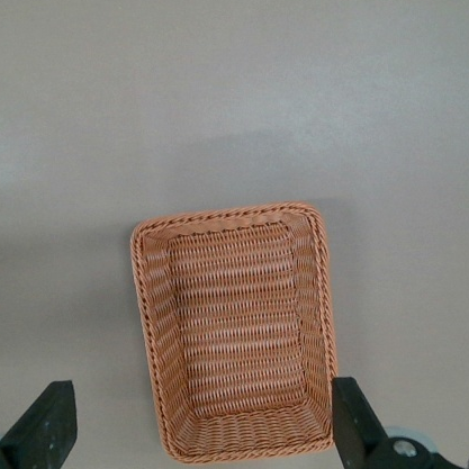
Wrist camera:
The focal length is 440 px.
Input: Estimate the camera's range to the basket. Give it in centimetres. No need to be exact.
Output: It's roughly 61 cm from the lens.
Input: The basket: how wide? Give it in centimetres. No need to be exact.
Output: I'd say 24 cm.
